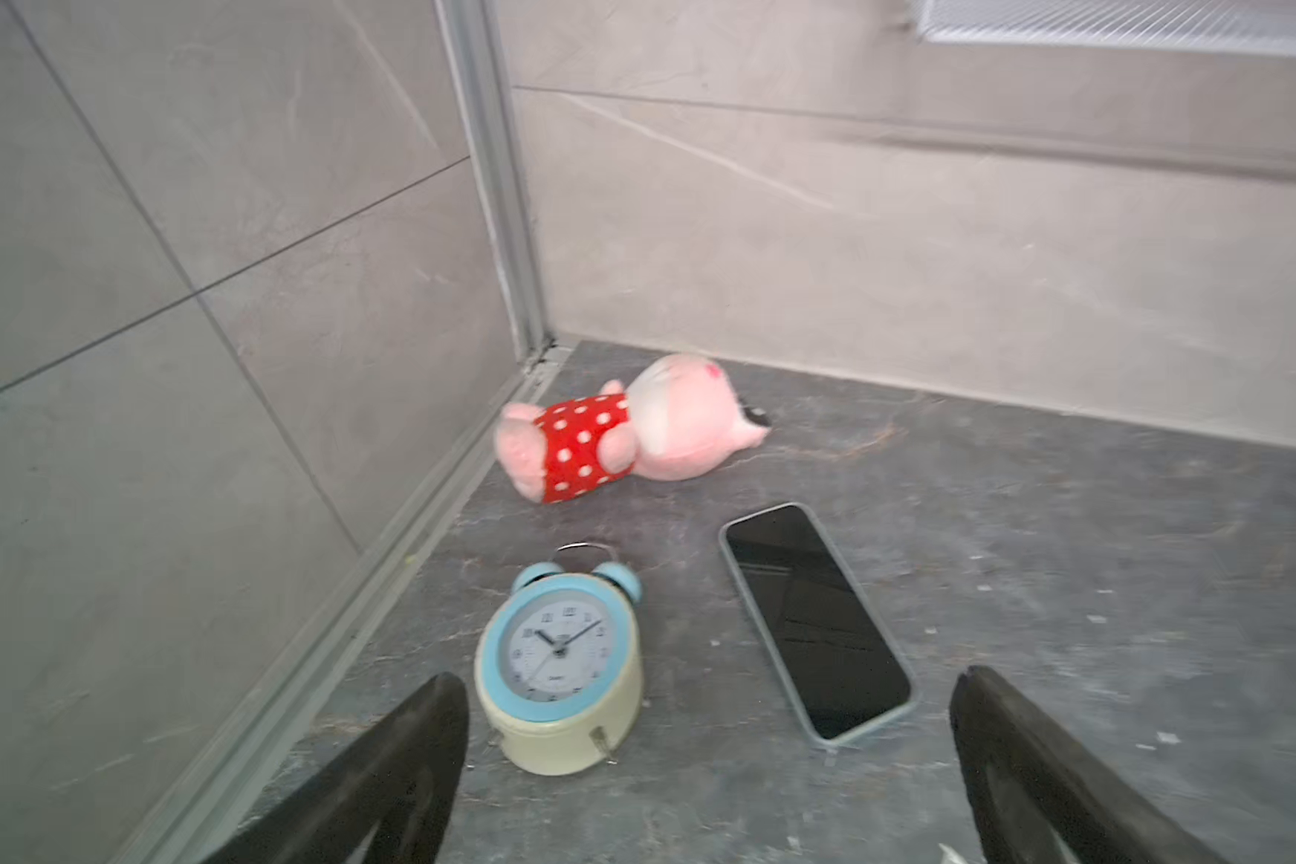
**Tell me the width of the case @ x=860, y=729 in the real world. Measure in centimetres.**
7.3 centimetres

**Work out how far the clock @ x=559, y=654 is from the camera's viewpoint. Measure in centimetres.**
25.7 centimetres

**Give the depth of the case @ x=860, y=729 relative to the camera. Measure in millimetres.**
276 millimetres

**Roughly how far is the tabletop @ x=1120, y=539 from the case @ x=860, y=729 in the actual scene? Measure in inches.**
10.8 inches

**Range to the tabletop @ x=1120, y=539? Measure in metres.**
0.392 metres

